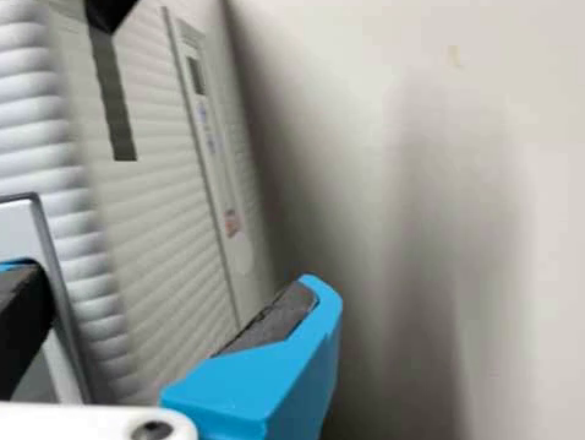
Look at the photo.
Tell me how far into the scene the point at <559, 397> sits, measured from the camera.
30.7 centimetres.
What is the direct line distance between the point at <559, 397> and the point at <510, 259>?
8.6 centimetres.
What depth would a depth sensor at the camera report for the point at <552, 345>?
30.3 centimetres.
Quick one: depth of the point at <510, 259>?
30.4 centimetres.
Depth estimate for the point at <583, 5>, please.
26.5 centimetres.
Depth estimate for the point at <573, 314>, please.
29.5 centimetres.
the depth at the point at <575, 300>?
29.3 centimetres.
